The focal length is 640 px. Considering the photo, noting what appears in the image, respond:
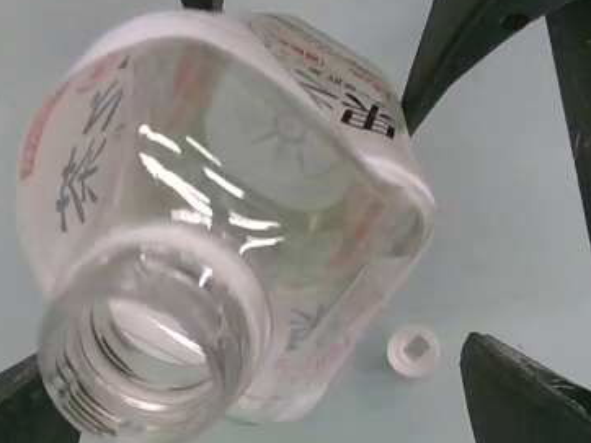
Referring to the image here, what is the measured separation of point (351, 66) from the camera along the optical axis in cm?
20.0

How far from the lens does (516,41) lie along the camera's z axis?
388mm

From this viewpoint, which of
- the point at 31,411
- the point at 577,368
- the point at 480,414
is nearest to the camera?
the point at 31,411

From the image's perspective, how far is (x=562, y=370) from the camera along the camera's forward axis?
1.230 ft

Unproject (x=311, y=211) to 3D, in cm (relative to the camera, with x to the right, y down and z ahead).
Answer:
(0.3, -0.2, 12.4)

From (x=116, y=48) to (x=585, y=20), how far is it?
1.089 feet

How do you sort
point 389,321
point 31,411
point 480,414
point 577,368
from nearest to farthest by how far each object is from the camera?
point 31,411, point 480,414, point 577,368, point 389,321

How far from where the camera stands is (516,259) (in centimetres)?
38.4

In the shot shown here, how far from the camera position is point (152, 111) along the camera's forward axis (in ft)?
0.393

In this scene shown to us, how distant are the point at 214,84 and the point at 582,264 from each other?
31.4 cm

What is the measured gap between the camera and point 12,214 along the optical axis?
52.1 cm

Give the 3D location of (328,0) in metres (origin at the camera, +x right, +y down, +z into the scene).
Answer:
(0.022, -0.143, 0.428)

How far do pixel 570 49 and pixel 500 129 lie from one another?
58mm

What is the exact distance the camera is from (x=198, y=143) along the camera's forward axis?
0.386ft

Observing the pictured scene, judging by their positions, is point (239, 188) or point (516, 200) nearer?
point (239, 188)

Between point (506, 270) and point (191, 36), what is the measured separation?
30.9 cm

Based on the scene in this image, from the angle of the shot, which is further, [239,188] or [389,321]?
[389,321]

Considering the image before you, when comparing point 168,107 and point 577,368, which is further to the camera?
point 577,368

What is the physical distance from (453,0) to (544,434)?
0.539 ft

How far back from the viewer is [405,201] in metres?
0.133

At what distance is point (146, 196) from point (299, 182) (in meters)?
0.029

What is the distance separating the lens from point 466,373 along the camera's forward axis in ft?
0.477

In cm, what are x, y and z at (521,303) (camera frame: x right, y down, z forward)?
(13.6, 4.9, 38.3)
